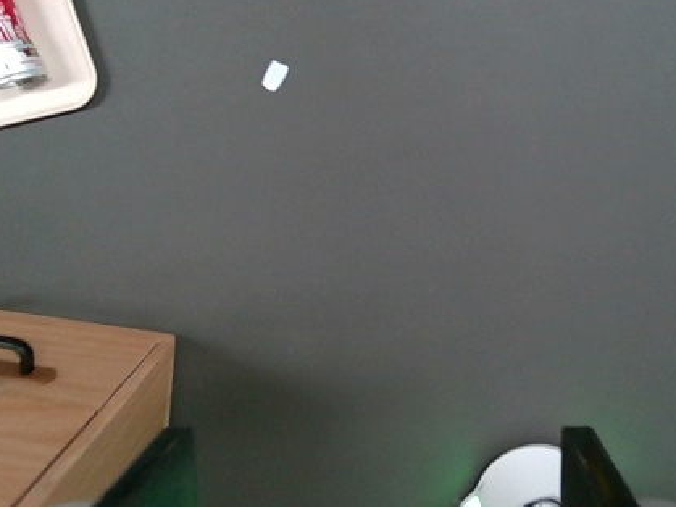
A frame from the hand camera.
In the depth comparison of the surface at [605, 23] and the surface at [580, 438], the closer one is the surface at [580, 438].
